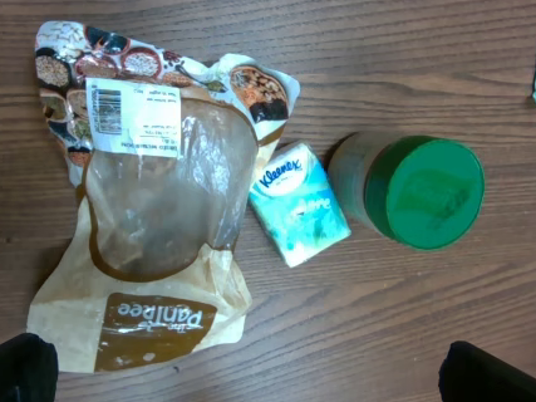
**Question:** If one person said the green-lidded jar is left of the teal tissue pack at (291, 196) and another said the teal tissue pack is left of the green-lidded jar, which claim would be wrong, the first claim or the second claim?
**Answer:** The first claim

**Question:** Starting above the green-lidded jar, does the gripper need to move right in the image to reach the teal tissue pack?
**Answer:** No

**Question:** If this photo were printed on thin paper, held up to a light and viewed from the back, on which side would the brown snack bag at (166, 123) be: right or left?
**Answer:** Right

